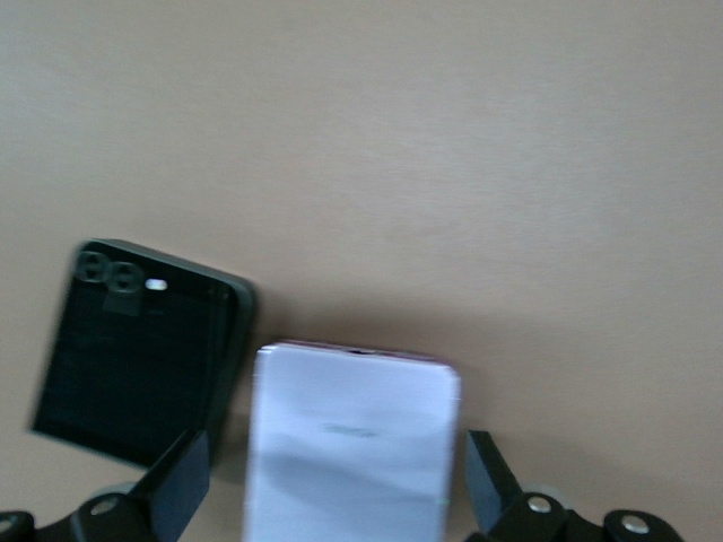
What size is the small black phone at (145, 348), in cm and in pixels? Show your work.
True span ≈ 8.2 cm
Endpoints: (114, 455), (173, 256)
Span in pixels = sqrt((173 - 114)^2 + (455 - 256)^2) = 208 px
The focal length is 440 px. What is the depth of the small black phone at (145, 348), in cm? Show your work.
Distance = focal length * true span / span in pixels = 440 * 8.2 / 208 = 17.3 cm
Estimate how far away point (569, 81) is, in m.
0.162
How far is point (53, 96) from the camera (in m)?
0.178
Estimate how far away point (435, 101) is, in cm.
16.6
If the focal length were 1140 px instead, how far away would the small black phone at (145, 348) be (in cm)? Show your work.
Distance = focal length * true span / span in pixels = 1140 * 8.2 / 208 = 44.9 cm
